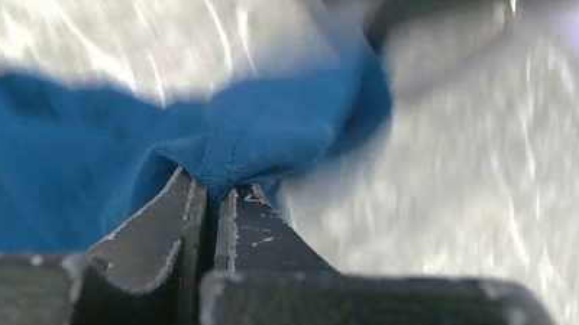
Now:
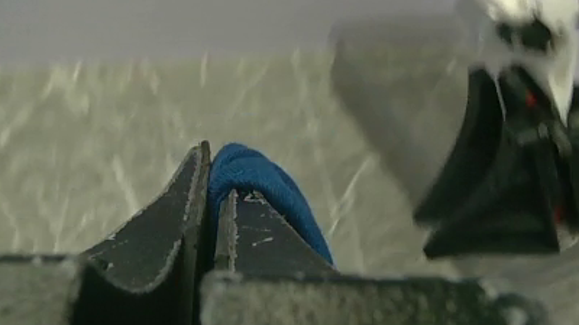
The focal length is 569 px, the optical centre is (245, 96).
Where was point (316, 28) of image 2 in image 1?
out of view
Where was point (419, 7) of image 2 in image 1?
out of view
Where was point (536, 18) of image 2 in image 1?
out of view
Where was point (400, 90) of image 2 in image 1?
out of view
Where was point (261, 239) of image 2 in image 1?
on the gripper
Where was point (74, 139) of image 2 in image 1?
out of view
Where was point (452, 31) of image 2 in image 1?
out of view
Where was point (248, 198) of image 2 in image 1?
on the gripper
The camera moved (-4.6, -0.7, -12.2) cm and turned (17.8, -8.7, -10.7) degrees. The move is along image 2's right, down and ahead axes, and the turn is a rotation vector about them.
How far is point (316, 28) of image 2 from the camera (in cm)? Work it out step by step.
Match in image 1: out of view, so can't triangulate
Depth by eye ≈ 88.0 cm
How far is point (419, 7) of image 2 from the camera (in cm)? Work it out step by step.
Match in image 1: out of view, so can't triangulate
Depth by eye ≈ 93.0 cm
